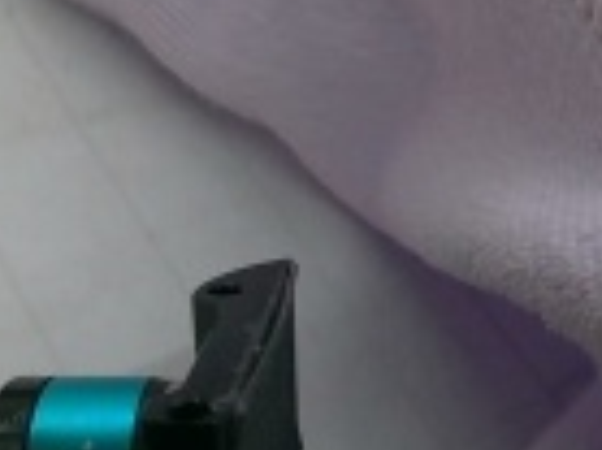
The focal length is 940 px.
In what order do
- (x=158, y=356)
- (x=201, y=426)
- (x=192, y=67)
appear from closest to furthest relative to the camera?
(x=201, y=426), (x=158, y=356), (x=192, y=67)

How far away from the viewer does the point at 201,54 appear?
14.2cm

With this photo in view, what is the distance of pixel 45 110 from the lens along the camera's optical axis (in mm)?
146

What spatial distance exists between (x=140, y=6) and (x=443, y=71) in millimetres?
56

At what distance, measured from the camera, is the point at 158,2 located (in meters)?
0.143

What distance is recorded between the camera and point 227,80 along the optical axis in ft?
0.461

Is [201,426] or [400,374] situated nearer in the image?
[201,426]

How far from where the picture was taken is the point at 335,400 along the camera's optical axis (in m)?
0.126

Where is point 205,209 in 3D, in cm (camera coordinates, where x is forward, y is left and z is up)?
(14.1, 1.4, 0.2)

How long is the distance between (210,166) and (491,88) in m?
0.058

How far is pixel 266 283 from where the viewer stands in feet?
0.311

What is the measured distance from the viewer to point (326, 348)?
13.1 cm

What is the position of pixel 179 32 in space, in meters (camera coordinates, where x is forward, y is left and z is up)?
(0.143, 0.017, 0.028)

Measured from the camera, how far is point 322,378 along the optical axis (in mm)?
128

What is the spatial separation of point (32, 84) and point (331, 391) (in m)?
0.066

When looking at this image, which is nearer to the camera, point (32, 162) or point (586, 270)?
point (586, 270)

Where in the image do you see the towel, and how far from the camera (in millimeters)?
(552,58), 91 millimeters

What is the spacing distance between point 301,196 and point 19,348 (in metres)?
0.048
